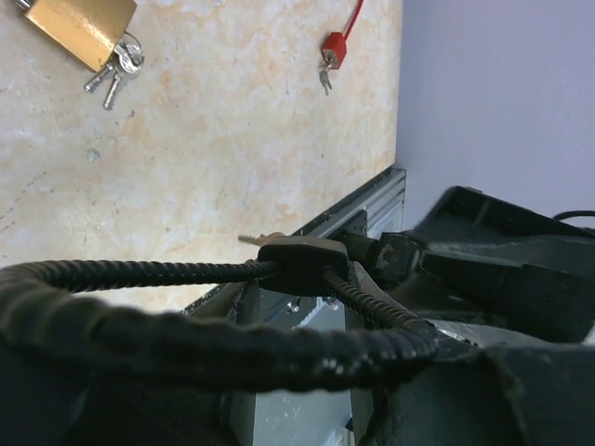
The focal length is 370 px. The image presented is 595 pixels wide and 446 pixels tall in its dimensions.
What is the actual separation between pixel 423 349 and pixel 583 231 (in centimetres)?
18.7

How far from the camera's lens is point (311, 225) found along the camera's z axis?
532 mm

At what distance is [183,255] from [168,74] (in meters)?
0.158

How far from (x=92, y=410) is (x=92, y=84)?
26.1cm

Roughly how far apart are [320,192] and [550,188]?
440mm

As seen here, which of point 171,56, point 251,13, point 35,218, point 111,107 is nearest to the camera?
point 35,218

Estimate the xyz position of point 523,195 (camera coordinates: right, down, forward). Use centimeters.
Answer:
(42.4, -5.1, 67.8)

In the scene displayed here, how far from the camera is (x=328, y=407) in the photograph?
70.8cm

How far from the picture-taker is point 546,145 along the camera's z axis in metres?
0.626

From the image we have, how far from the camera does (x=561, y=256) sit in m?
0.186

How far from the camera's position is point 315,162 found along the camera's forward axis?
50.3 cm

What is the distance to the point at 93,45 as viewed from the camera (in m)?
0.229

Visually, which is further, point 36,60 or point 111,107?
point 111,107

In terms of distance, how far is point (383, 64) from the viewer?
62.0 cm

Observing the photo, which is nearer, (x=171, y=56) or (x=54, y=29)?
(x=54, y=29)

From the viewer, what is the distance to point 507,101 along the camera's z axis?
0.635 metres

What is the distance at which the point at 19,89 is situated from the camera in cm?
21.5

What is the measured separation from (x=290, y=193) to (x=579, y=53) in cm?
50.8

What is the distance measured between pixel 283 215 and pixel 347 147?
0.178m

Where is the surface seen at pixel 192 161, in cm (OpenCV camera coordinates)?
(-9.4, -5.6, 33.0)

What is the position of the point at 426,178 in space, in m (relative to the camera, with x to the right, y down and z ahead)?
(0.272, -0.093, 0.769)

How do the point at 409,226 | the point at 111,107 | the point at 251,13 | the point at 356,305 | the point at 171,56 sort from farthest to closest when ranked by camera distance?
the point at 409,226 > the point at 251,13 > the point at 171,56 > the point at 111,107 > the point at 356,305

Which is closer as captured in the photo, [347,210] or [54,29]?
[54,29]
